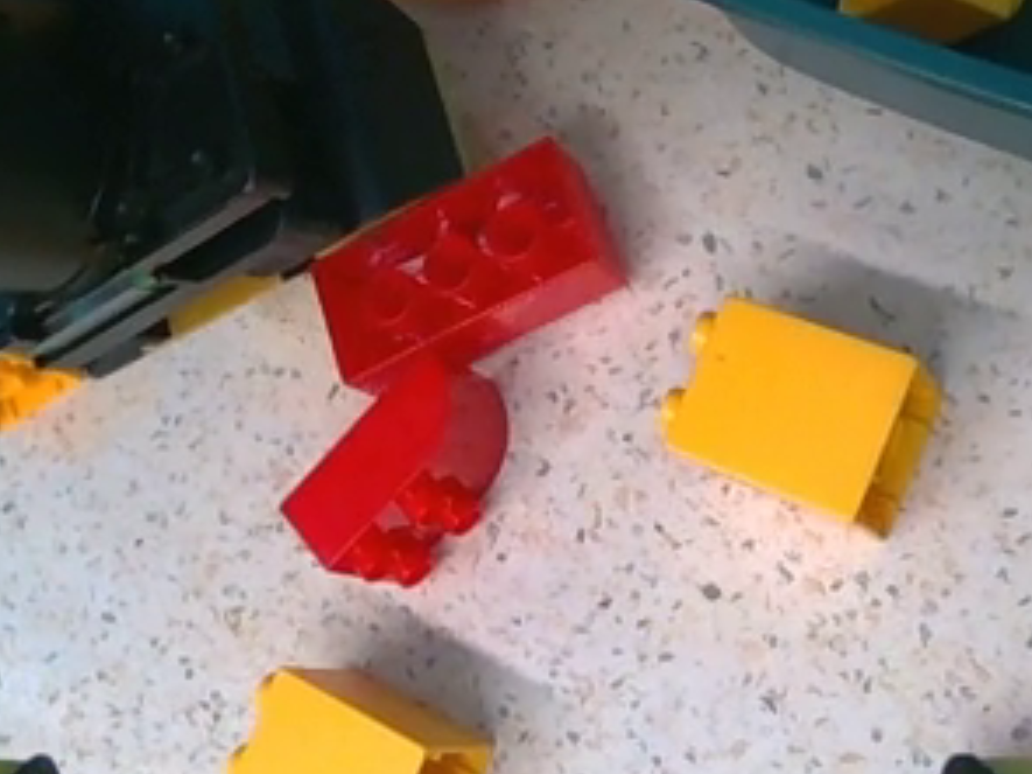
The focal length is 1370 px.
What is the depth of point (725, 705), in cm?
27.1
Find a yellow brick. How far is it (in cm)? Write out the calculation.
Position in the image: (795, 408)
Opposite edges: (696, 368), (922, 454)
Size in pixels = sqrt((922 - 696)**2 + (454 - 368)**2) = 242 px
True size ~ 4.7 cm
Distance from the camera = focal length * true size / size in pixels = 1370 * 4.7 / 242 = 26.6 cm
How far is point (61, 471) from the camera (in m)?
0.361
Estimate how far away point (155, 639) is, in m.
0.335
